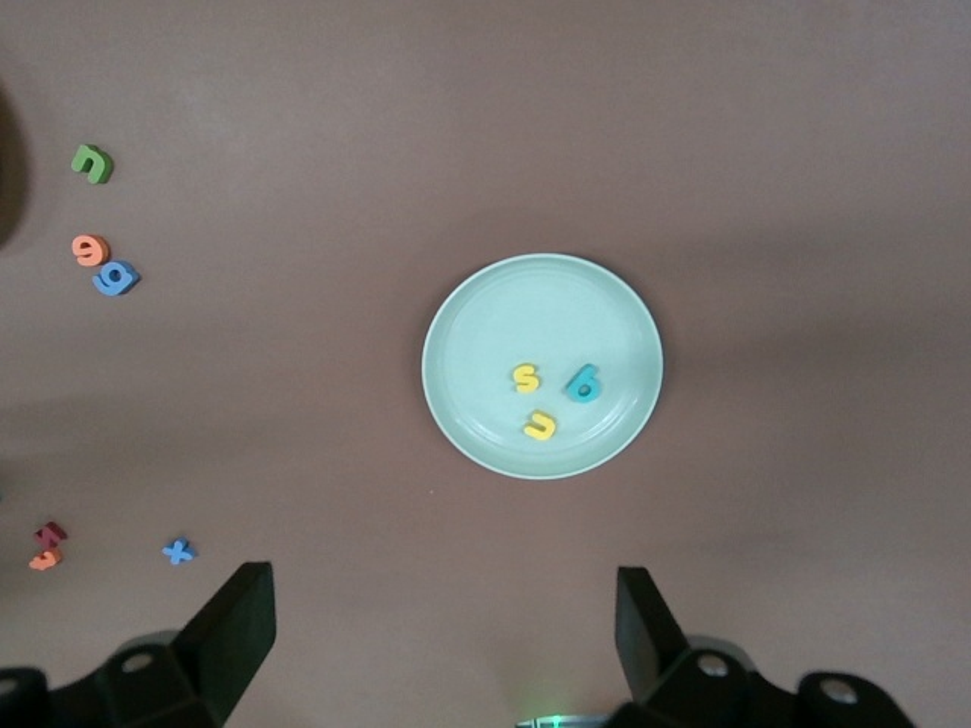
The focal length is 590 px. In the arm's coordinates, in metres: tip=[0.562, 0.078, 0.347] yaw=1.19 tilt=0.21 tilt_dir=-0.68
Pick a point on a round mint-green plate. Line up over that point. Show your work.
Round mint-green plate: pixel (557, 314)
Where the gripper would land: (496, 311)
Gap right in the picture ≈ 0.051 m
Gap up in the picture ≈ -0.002 m
Picture right, in the arm's axes = (cos(yaw), sin(yaw)) = (cos(1.19), sin(1.19)) = (0.372, 0.928)
Picture up, in the arm's axes = (-sin(yaw), cos(yaw)) = (-0.928, 0.372)
Move = gap right × picture right + gap up × picture up = 0.051 × (0.372, 0.928) + (-0.002) × (-0.928, 0.372) = (0.021, 0.047) m
Goal = tip + move = (0.562, 0.078) + (0.021, 0.047) = (0.583, 0.125) m
Distance to move = √(0.021² + 0.047²) = 0.051 m
Already lined up (within 0.02 m)? 0.051 ≥ 0.02, so no
